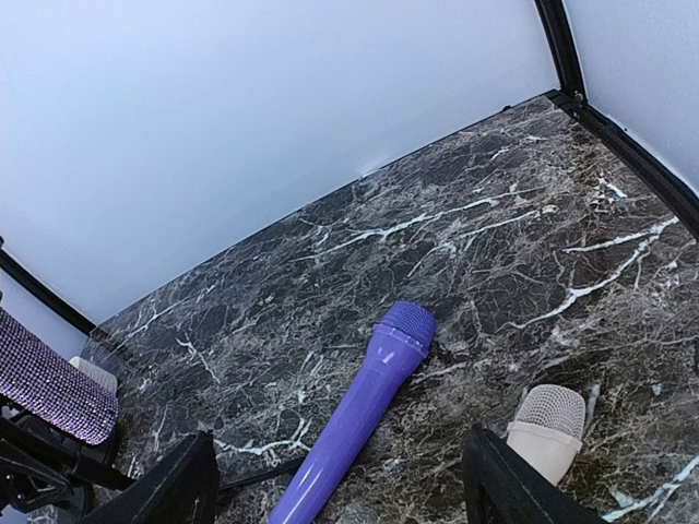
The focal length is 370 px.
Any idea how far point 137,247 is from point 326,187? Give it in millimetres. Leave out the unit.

405

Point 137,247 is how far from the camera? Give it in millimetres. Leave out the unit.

680

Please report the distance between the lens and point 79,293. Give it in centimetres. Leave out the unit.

77.5

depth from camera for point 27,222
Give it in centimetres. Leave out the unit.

62.4

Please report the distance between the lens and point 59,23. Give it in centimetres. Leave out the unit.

37.5

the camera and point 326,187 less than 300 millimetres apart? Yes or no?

No

